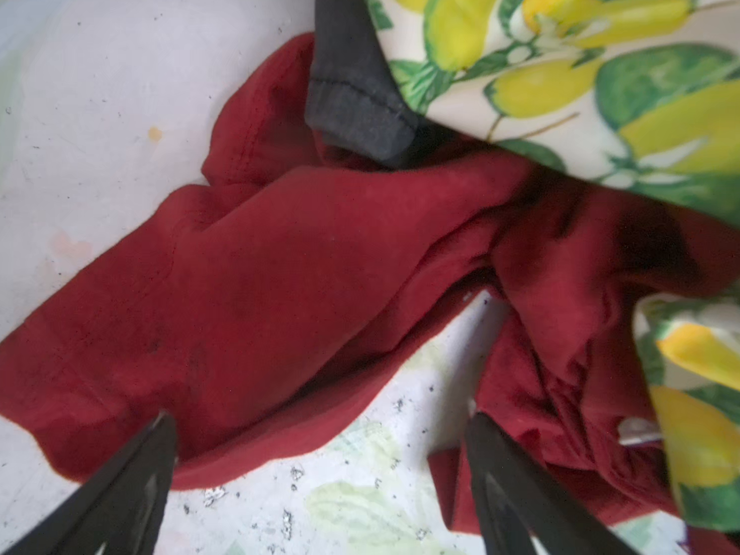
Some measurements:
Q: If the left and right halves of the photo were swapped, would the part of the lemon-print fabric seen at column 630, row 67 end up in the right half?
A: no
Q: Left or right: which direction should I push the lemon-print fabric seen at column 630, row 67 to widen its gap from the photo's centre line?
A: right
